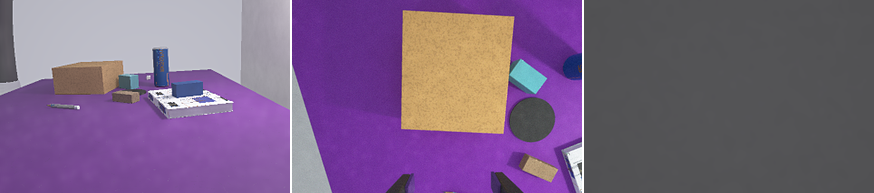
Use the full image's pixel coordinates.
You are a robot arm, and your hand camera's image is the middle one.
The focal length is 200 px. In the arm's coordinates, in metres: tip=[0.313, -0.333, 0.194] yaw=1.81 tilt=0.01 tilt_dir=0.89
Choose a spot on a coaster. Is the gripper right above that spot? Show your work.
Coaster: pixel (532, 119)
Spot straight below the gripper: (450, 124)
Error right in the picture ≈ 0.178 m
Error up in the picture ≈ -0.009 m, after correcting for the viewing angle (in raw pixels, the point is above the landing spot)
Picture right, in the arm's axes = (cos(yaw), sin(yaw)) = (cos(1.81), sin(1.81)) = (-0.237, 0.972)
Picture up, in the arm's axes = (-sin(yaw), cos(yaw)) = (-0.972, -0.237)
Move = error right * picture right + error up * picture up = 0.178 * (-0.237, 0.972) + (-0.009) * (-0.972, -0.237) = (-0.033, 0.175) m
Target = tip + move = (0.313, -0.333) + (-0.033, 0.175) = (0.280, -0.158) m
Length of the move = sqrt((-0.033)^2 + 0.175^2) = 0.178 m
Lined up (within 0.02 m)? 0.178 >= 0.02, so no
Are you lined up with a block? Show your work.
Block: pixel (526, 77)
Spot straight below the gripper: (450, 124)
Error right in the picture ≈ 0.145 m
Error up in the picture ≈ 0.080 m
Picture right, in the arm's axes = (cos(yaw), sin(yaw)) = (cos(1.81), sin(1.81)) = (-0.237, 0.972)
Picture up, in the arm's axes = (-sin(yaw), cos(yaw)) = (-0.972, -0.237)
Move = error right * picture right + error up * picture up = 0.145 * (-0.237, 0.972) + 0.080 * (-0.972, -0.237) = (-0.112, 0.122) m
Target = tip + move = (0.313, -0.333) + (-0.112, 0.122) = (0.201, -0.211) m
Length of the move = sqrt((-0.112)^2 + 0.122^2) = 0.166 m
Lined up (within 0.02 m)? 0.166 >= 0.02, so no
